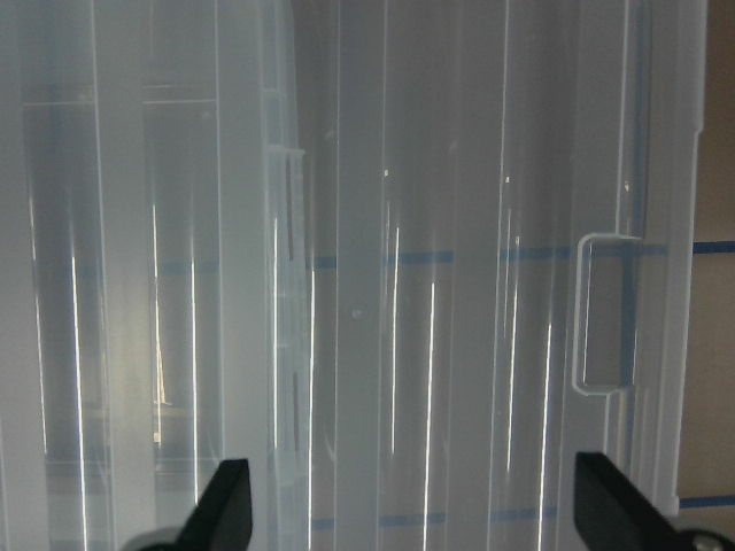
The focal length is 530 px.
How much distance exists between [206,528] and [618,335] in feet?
1.463

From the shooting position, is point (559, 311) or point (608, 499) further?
point (559, 311)

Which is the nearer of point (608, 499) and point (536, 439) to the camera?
point (608, 499)

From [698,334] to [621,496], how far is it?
0.429m

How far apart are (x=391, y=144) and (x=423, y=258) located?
3.97 inches

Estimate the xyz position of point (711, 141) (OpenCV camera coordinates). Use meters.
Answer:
(0.296, -0.117, 0.459)

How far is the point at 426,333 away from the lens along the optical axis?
468mm

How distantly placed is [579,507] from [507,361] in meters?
0.338

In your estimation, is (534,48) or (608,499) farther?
(534,48)

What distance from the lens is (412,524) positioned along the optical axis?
489mm

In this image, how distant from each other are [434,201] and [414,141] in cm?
5.3

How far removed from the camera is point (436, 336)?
18.48 inches

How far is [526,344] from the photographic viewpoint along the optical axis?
1.556ft

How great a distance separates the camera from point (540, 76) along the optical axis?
17.57 inches

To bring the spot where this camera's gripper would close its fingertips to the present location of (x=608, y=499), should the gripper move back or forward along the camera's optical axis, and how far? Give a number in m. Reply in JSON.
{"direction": "back", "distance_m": 0.036}

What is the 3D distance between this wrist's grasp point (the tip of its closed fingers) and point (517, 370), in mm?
340

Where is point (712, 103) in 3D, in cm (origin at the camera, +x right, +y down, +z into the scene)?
(29.4, -14.8, 45.4)

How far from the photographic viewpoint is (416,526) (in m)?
0.490

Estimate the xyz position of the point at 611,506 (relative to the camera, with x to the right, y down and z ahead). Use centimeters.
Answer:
(5.6, 5.3, 12.2)

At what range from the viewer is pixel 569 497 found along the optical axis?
49.2 centimetres

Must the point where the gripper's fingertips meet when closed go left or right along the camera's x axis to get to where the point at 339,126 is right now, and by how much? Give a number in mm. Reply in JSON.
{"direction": "left", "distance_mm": 37}

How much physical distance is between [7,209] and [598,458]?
0.407 m

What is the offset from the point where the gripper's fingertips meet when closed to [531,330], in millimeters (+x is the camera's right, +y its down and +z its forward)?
(132, -11, 313)

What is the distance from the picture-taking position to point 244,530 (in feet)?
0.449

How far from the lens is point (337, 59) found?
43.7cm
